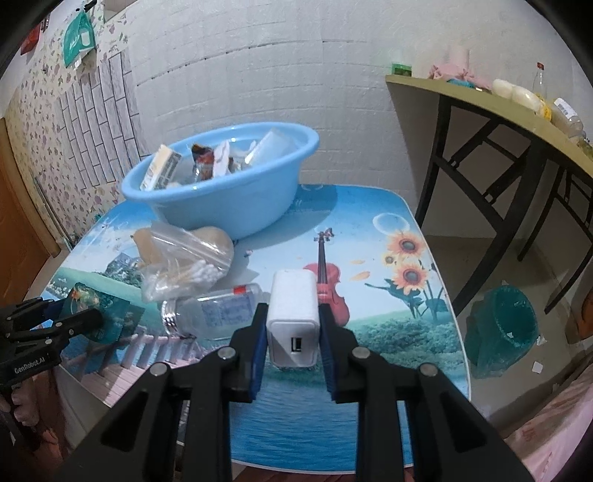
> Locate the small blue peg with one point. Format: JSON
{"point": null}
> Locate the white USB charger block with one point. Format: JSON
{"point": [294, 323]}
